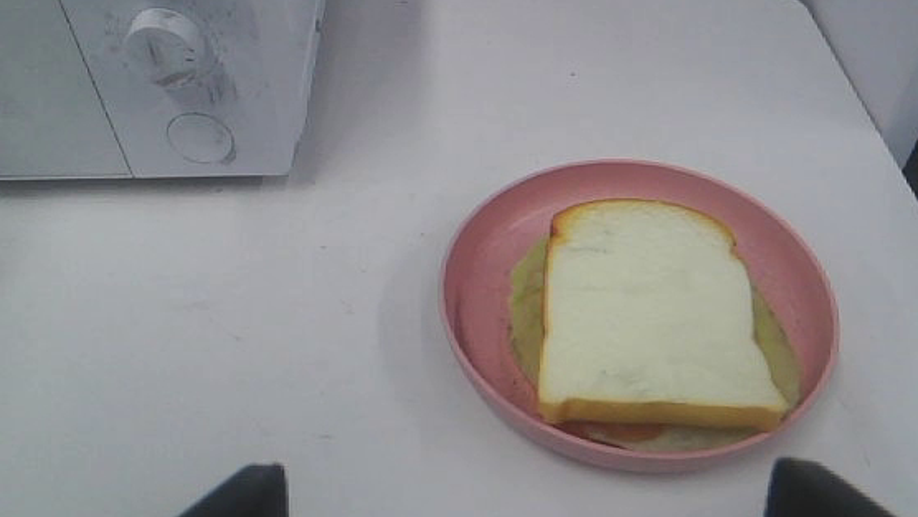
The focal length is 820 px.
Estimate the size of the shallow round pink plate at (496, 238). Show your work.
Actual size: about 20.6 cm
Edges: (443, 316), (836, 316)
Apparent size = 836 - 443 = 393 px
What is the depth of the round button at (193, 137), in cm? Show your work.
Actual size: about 3.5 cm
Edges: (169, 137), (231, 137)
Apparent size = 231 - 169 = 62 px
Depth = focal length * actual size / apparent size = 820 * 3.5 / 62 = 46.3 cm
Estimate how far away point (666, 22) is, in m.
0.67
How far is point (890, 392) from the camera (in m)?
0.44
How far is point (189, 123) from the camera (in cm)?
47.0
